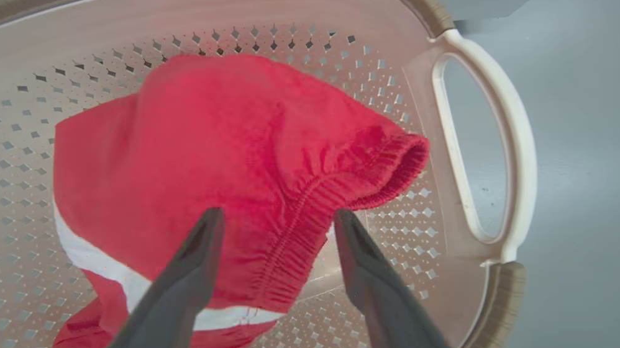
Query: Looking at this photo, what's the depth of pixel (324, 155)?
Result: 123 millimetres.
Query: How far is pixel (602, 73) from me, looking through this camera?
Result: 330 millimetres.
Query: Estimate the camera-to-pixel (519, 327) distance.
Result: 278 millimetres.
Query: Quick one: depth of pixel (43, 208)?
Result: 196 millimetres.
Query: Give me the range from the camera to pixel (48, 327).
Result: 175 millimetres.
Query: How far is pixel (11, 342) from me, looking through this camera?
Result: 151 millimetres.
